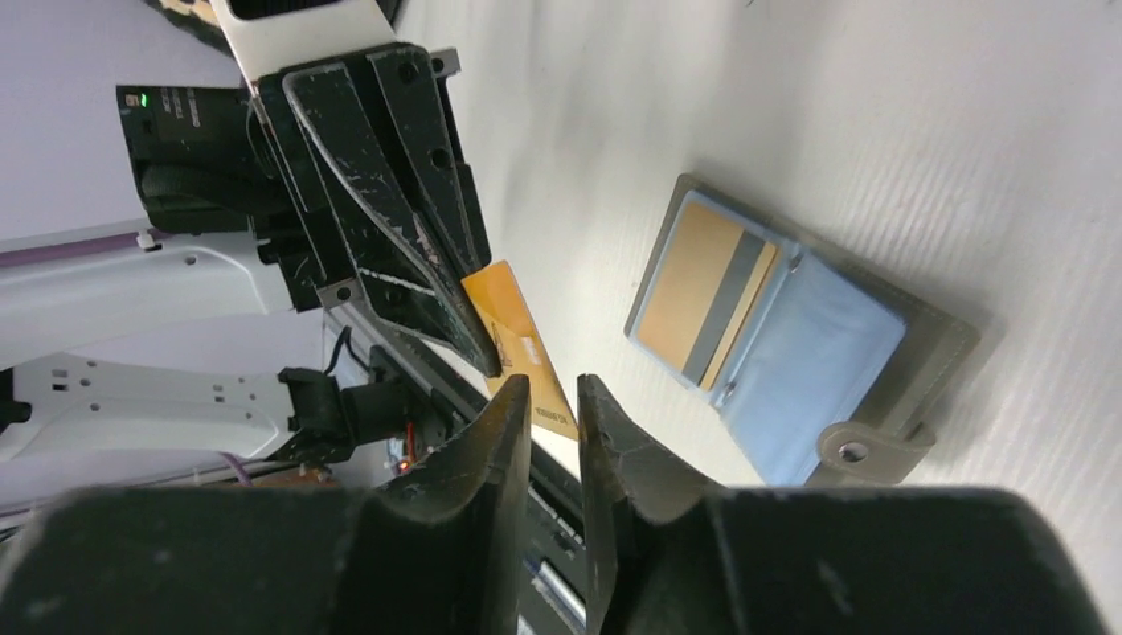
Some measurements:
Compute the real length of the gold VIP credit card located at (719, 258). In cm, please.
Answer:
Approx. 8.5 centimetres.
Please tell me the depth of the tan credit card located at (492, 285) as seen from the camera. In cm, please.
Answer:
Approx. 17.5 centimetres.
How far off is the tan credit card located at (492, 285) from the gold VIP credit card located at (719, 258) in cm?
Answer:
Approx. 14.8 centimetres.
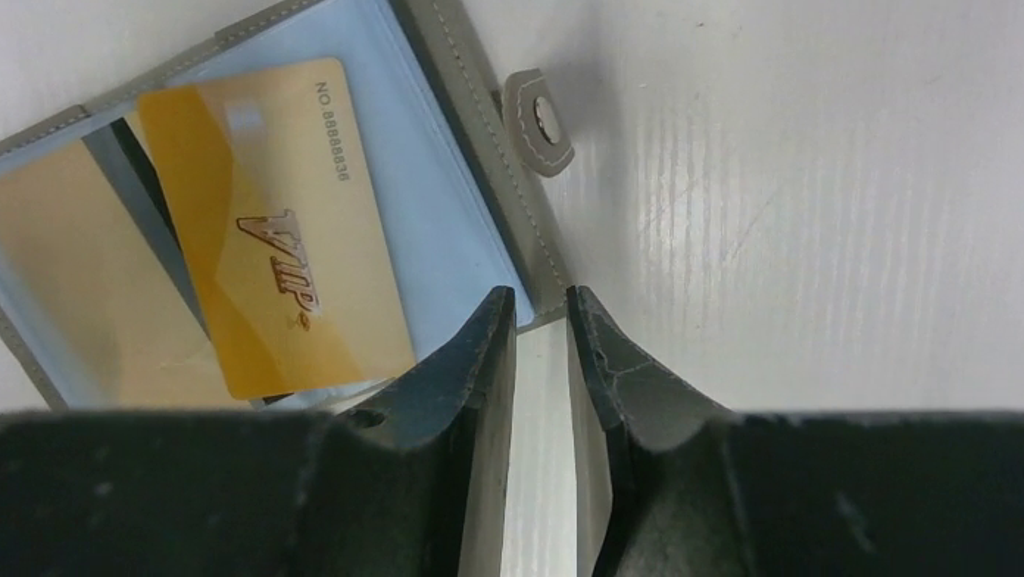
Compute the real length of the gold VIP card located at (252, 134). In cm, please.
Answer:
Approx. 8.6 centimetres.
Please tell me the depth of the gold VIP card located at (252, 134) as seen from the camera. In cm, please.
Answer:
Approx. 16.2 centimetres.
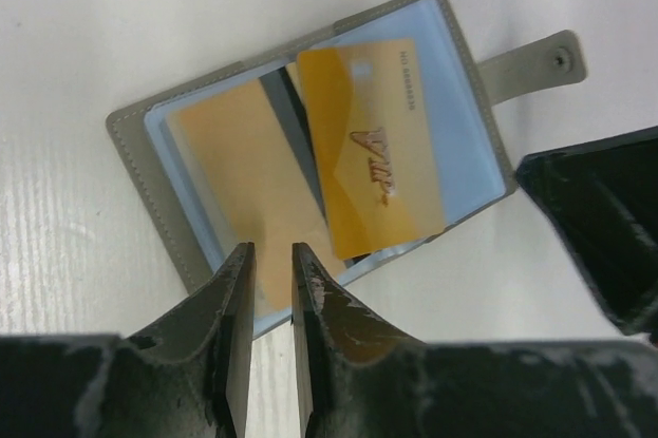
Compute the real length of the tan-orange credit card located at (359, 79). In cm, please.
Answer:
Approx. 8.5 centimetres.
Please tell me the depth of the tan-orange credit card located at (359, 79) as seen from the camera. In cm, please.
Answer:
Approx. 18.7 centimetres.
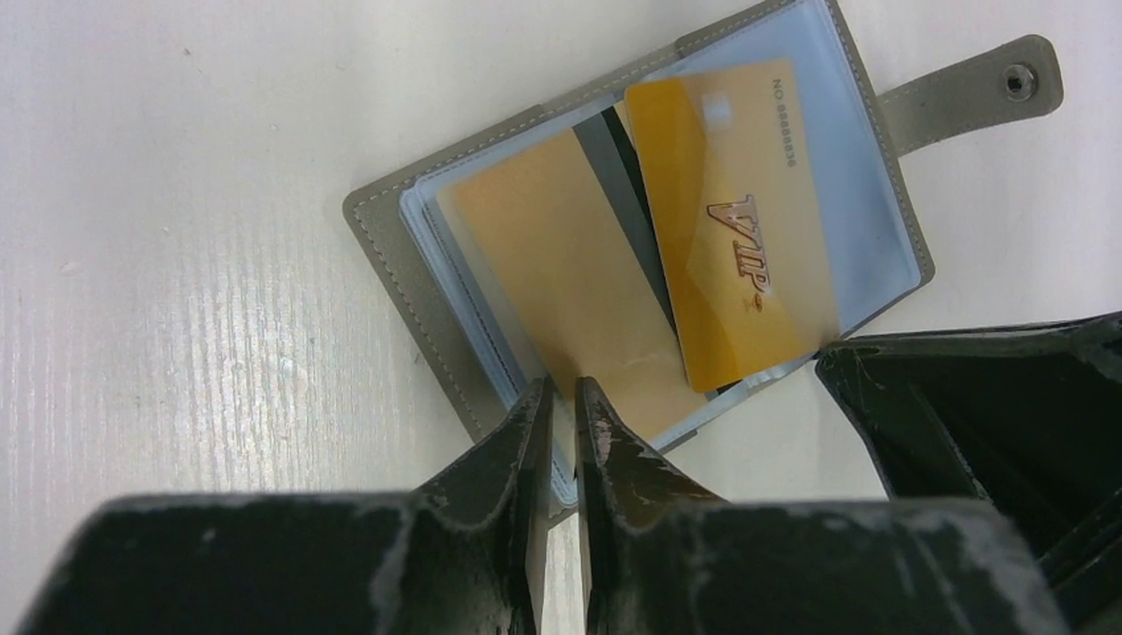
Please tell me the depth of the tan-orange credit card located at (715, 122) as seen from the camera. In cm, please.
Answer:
Approx. 15.4 centimetres.
